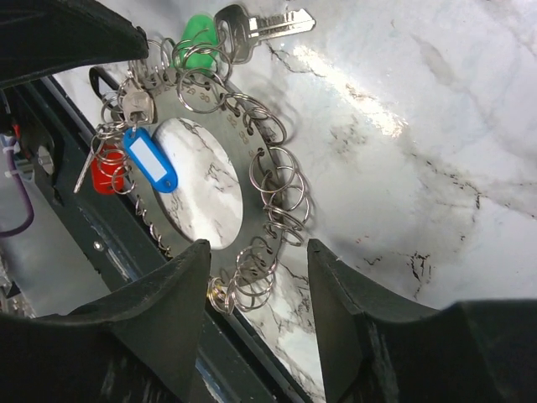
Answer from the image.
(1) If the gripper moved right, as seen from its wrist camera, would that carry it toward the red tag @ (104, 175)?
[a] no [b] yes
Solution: a
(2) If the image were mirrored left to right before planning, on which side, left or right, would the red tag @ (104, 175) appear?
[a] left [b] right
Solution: b
